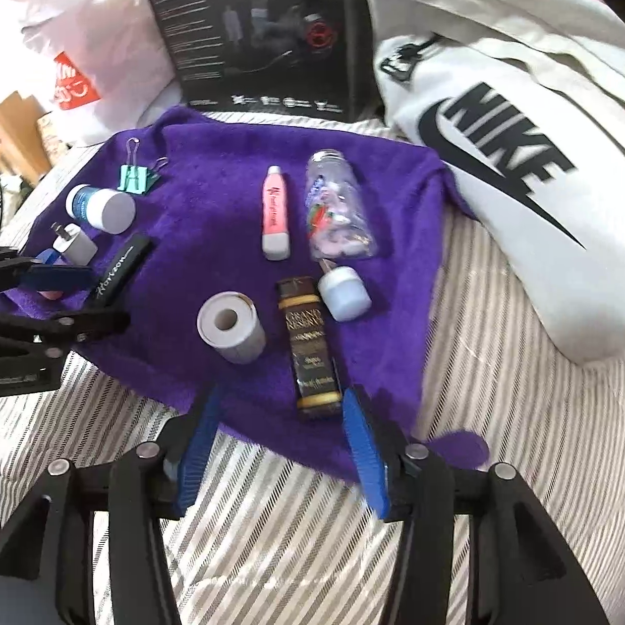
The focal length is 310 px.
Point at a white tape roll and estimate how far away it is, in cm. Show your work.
Location: (229, 327)
Edges: (203, 339), (257, 319)
Size in the image = sqrt((257 - 203)^2 + (339 - 319)^2) = 58 px
Actual size ≈ 2.9 cm
Distance = focal length * actual size / size in the image = 310 * 2.9 / 58 = 15.5 cm
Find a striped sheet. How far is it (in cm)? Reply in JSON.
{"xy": [282, 544], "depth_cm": 12.8}
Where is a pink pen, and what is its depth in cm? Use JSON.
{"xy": [274, 193], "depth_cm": 21.0}
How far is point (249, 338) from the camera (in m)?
0.148
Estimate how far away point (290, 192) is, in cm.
22.3
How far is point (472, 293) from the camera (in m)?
0.173
